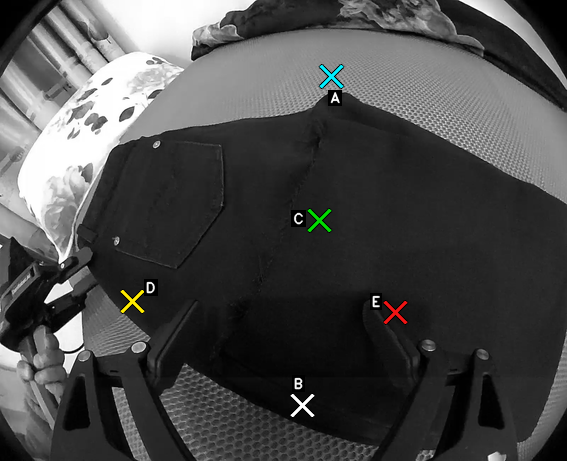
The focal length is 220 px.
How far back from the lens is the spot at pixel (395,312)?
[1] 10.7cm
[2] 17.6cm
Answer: 1
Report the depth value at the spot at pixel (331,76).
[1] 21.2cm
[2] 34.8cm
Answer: 1
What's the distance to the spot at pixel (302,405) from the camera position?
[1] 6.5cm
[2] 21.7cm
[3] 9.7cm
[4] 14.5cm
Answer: 3
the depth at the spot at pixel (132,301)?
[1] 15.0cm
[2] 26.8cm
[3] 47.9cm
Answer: 1
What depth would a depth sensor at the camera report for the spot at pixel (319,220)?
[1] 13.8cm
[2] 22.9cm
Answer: 1
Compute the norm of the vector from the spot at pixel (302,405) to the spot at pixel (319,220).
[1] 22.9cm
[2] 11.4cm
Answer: 2
